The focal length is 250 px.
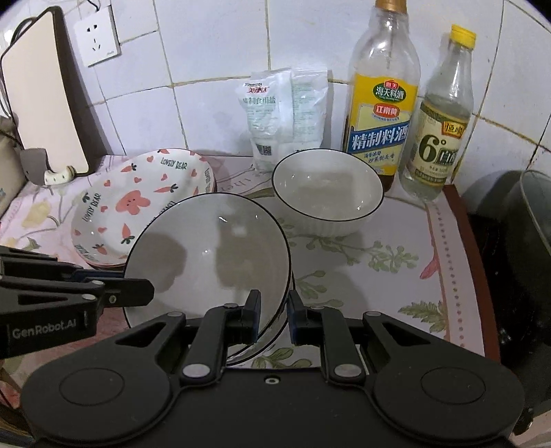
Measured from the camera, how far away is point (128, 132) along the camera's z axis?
397mm

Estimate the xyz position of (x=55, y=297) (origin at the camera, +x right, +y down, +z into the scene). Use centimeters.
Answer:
(-9.5, 2.6, 8.1)

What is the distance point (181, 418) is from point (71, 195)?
514mm

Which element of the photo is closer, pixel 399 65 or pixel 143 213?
pixel 399 65

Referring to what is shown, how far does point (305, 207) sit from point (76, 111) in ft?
1.470

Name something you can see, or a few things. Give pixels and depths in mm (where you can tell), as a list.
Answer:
- cutting board (45,96)
- cooking-wine bottle (381,99): 232 mm
- vinegar bottle (437,127): 238 mm

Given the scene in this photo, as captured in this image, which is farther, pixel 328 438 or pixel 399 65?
pixel 399 65

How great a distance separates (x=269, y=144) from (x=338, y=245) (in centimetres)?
15.5

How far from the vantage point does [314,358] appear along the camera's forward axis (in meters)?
0.209

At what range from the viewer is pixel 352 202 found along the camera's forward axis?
0.296 metres

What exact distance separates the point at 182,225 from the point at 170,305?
0.060 m

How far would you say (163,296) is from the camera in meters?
0.173

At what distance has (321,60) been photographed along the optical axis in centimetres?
26.1

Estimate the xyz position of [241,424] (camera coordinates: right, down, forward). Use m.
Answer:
(-0.006, 0.036, 0.041)

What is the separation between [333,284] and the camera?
0.254 meters

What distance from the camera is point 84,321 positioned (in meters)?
0.089

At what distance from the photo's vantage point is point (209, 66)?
11.44 inches

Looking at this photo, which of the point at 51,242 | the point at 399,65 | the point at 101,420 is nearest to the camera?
the point at 101,420
